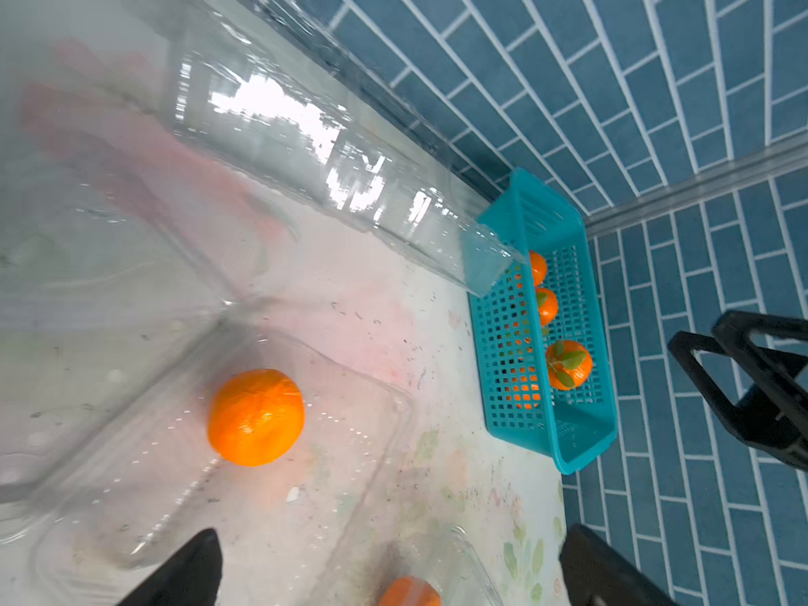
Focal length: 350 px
Between the fruit at (256, 411) and the container at (519, 413), the closer to the fingers is the fruit.
